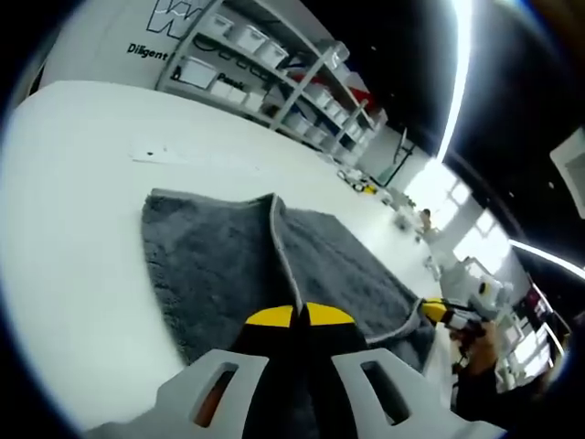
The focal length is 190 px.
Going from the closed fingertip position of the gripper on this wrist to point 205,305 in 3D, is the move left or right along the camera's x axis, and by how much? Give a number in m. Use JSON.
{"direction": "left", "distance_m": 0.062}

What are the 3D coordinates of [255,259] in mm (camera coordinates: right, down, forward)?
(-36, 36, 167)

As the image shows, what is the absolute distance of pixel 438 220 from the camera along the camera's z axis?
4523mm

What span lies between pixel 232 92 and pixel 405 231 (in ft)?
7.574

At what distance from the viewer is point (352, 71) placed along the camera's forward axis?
303.3cm

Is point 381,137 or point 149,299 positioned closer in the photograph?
point 149,299

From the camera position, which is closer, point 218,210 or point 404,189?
point 218,210

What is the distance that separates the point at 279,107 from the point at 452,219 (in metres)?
5.338

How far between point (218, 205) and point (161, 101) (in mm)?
562

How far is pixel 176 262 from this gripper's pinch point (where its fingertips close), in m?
0.091

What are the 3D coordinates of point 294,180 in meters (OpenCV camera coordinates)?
(-0.004, -0.102, 0.508)

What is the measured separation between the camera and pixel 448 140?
2.894 m

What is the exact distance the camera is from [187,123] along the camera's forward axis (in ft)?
1.277

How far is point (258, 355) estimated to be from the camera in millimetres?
61

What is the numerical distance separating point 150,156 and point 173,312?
8.88 inches

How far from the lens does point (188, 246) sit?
14.3 cm

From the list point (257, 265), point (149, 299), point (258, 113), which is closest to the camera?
point (149, 299)

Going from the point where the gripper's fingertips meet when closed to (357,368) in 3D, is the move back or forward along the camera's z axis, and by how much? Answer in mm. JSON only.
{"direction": "back", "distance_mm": 69}

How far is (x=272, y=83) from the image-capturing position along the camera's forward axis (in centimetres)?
237.3

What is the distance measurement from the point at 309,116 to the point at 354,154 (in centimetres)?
192.8

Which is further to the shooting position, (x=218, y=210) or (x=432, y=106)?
(x=432, y=106)

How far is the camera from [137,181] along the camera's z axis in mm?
164

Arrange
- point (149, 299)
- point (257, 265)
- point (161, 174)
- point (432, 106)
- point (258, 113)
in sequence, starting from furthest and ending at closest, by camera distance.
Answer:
1. point (432, 106)
2. point (258, 113)
3. point (161, 174)
4. point (257, 265)
5. point (149, 299)

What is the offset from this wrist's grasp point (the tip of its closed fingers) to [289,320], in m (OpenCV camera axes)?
(-0.001, -0.001, -0.039)

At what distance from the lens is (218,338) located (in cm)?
10.3

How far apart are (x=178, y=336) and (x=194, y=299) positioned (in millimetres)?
31

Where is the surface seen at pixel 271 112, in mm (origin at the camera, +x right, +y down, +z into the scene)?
(-396, -1674, 2725)
